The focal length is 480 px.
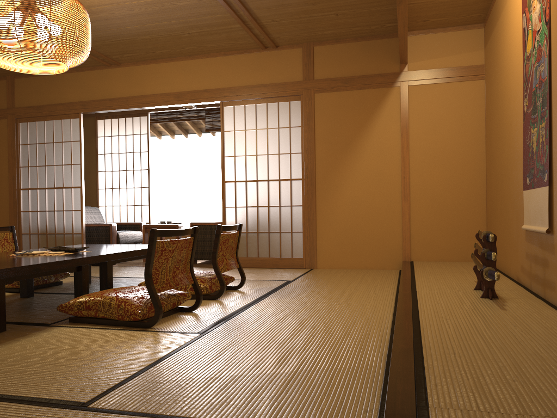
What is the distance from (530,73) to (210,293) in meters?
2.62

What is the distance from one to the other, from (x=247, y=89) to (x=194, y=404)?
4.45 m

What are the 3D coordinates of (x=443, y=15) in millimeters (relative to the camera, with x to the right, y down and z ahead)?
(1591, -1957, 4649)

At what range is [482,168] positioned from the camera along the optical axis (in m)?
4.89

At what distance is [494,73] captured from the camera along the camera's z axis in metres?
4.36

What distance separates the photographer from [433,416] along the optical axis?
1231mm

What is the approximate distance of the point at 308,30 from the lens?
4979 millimetres

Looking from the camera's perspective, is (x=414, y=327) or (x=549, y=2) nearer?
(x=414, y=327)

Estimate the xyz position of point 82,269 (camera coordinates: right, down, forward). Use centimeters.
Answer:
(-132, 35, 327)

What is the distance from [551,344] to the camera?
186cm

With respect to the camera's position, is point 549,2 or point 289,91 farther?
point 289,91

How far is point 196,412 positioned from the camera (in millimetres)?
1507

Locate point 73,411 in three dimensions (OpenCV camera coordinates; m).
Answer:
(-0.65, 0.61, 1.53)

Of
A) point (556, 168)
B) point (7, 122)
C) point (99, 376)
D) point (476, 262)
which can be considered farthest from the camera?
point (7, 122)

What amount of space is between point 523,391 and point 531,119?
2.17 meters

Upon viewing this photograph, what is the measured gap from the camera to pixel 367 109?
5178 mm

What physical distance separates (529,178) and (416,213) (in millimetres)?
1984

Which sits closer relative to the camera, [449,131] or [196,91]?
[449,131]

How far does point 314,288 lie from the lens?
3.96m

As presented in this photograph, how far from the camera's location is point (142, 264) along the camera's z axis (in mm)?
6119

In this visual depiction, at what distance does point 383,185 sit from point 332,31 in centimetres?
169

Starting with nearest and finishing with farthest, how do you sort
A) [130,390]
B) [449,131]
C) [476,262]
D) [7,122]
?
[130,390]
[476,262]
[449,131]
[7,122]

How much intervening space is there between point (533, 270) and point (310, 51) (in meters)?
3.37
